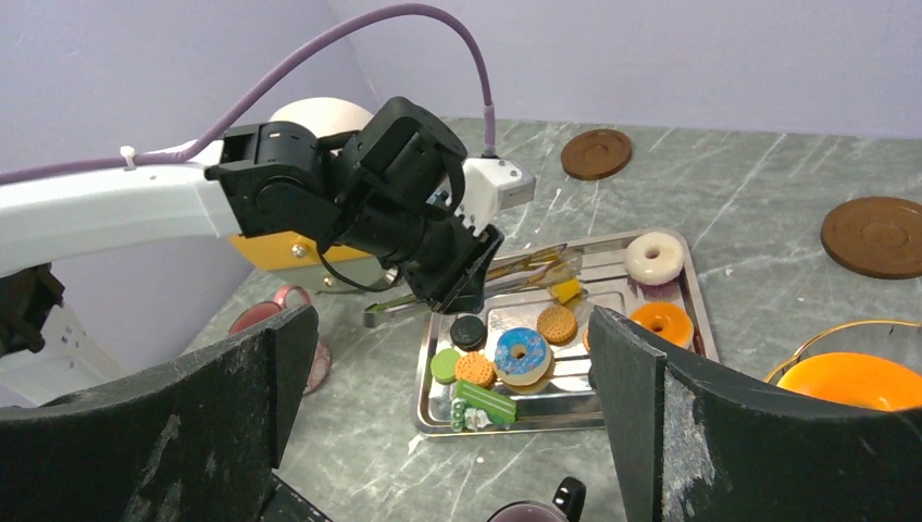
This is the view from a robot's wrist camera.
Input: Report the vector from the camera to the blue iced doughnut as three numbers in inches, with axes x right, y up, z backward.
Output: (2.4, -4.5, -21.3)
